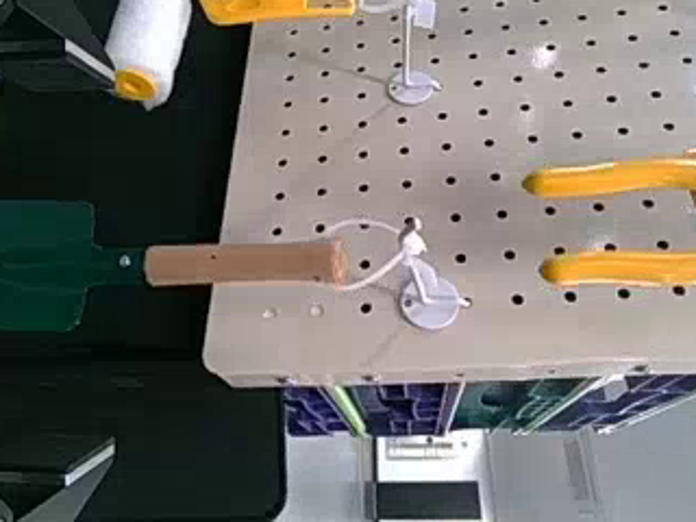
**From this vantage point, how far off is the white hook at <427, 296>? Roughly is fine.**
27 centimetres

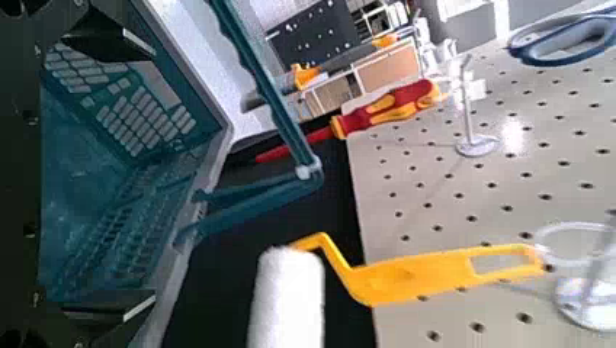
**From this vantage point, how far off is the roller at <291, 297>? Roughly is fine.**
18 centimetres

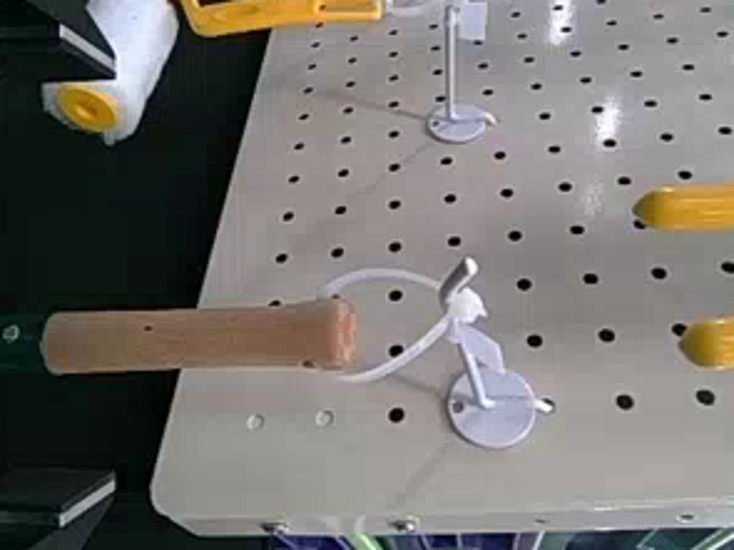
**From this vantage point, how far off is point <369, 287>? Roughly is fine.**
25 centimetres

